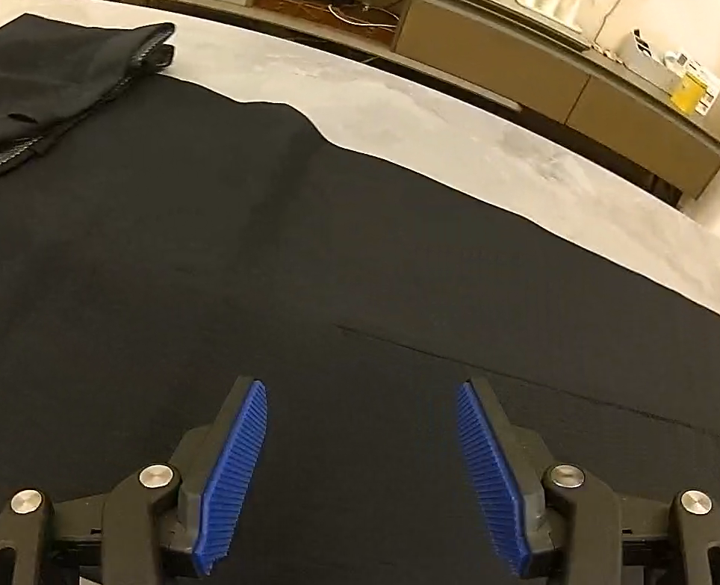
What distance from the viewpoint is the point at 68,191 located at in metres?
0.215

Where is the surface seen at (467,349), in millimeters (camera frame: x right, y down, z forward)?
(54, 29, 226)

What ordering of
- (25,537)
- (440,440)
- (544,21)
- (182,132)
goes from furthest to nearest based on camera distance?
(544,21)
(182,132)
(440,440)
(25,537)

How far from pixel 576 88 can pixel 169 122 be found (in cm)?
130.9

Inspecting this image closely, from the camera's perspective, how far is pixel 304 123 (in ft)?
0.995

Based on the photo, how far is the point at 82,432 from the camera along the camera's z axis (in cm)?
14.7

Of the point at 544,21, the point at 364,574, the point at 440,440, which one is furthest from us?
the point at 544,21

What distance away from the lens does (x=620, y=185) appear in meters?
0.426

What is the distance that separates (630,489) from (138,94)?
0.399m

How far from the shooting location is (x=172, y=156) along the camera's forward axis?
25.2cm

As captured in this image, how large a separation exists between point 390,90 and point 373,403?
0.313 metres

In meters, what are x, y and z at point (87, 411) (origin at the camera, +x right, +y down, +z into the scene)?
(-0.104, 0.047, 0.152)

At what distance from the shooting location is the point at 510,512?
0.073 metres

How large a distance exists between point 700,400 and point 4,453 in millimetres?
393

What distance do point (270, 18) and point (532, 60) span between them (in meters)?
0.829

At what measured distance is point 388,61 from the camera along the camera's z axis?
1.360 m

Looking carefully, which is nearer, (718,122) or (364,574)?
(364,574)

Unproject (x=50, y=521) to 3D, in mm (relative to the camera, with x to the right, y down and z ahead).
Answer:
(-56, 42, 63)

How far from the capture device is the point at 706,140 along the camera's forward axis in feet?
3.830

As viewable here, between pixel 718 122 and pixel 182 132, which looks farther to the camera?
pixel 718 122

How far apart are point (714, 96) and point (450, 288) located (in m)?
1.767

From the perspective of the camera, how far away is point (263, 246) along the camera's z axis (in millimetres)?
228

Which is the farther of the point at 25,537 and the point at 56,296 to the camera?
the point at 56,296
